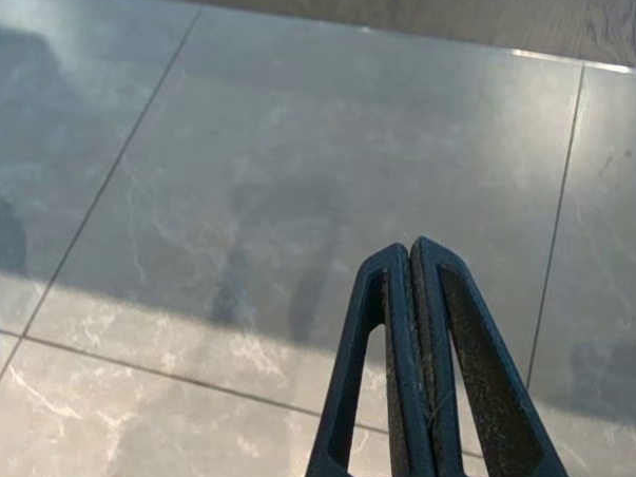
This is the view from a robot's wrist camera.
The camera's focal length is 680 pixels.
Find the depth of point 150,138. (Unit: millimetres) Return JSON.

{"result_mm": 967}

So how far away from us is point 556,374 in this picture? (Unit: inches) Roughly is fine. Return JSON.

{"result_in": 28}

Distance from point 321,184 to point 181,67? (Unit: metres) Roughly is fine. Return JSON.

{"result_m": 0.31}

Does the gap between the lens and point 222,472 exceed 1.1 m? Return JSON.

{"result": false}

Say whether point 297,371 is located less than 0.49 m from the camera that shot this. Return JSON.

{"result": false}

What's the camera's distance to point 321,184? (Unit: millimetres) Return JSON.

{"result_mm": 898}

